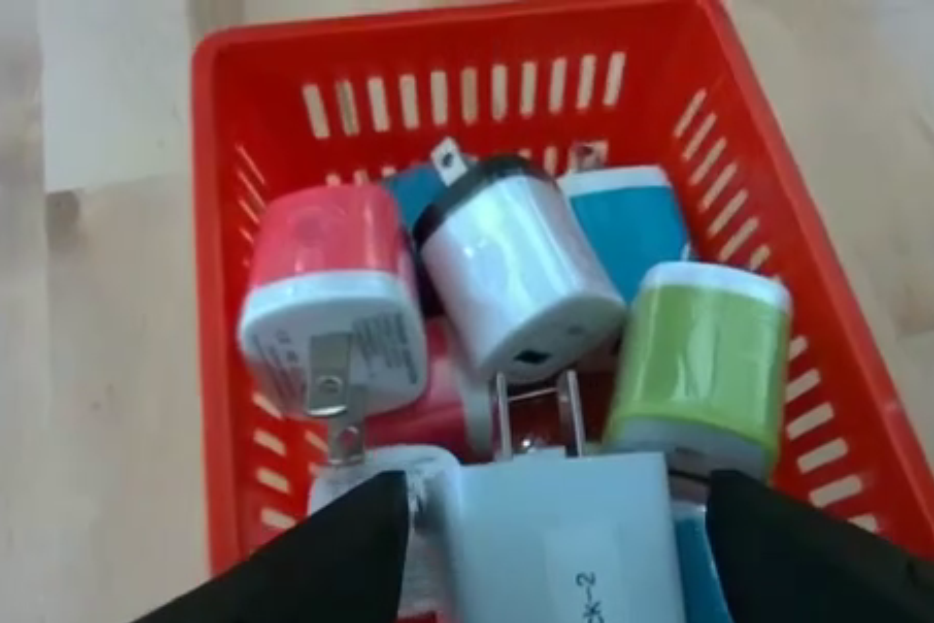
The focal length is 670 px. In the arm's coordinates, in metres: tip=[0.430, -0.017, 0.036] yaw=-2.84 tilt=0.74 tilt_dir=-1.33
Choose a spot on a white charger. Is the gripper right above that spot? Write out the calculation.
White charger: pixel (563, 578)
Going straight down, the gripper lands at: (564, 494)
Gap right in the image ≈ -0.003 m
Gap up in the image ≈ -0.015 m
Image right, in the arm's axes = (cos(yaw), sin(yaw)) = (cos(-2.84), sin(-2.84)) = (-0.955, -0.297)
Image up, in the arm's axes = (-sin(yaw), cos(yaw)) = (0.297, -0.955)
Move = gap right × image right + gap up × image up = -0.003 × (-0.955, -0.297) + (-0.015) × (0.297, -0.955) = (-0.002, 0.015) m
Target = tip + move = (0.430, -0.017) + (-0.002, 0.015) = (0.428, -0.002) m
Length of the move = √((-0.002)² + 0.015²) = 0.015 m
Lined up (within 0.02 m)? 0.015 < 0.02, so yes
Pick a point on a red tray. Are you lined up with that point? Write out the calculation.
Red tray: pixel (223, 271)
Going straight down, the gripper lands at: (564, 494)
Gap right in the image ≈ -0.057 m
Gap up in the image ≈ 0.033 m
Image right, in the arm's axes = (cos(yaw), sin(yaw)) = (cos(-2.84), sin(-2.84)) = (-0.955, -0.297)
Image up, in the arm's axes = (-sin(yaw), cos(yaw)) = (0.297, -0.955)
Move = gap right × image right + gap up × image up = -0.057 × (-0.955, -0.297) + 0.033 × (0.297, -0.955) = (0.064, -0.015) m
Target = tip + move = (0.430, -0.017) + (0.064, -0.015) = (0.494, -0.032) m
Length of the move = √(0.064² + (-0.015)²) = 0.066 m
Lined up (within 0.02 m)? 0.066 ≥ 0.02, so no
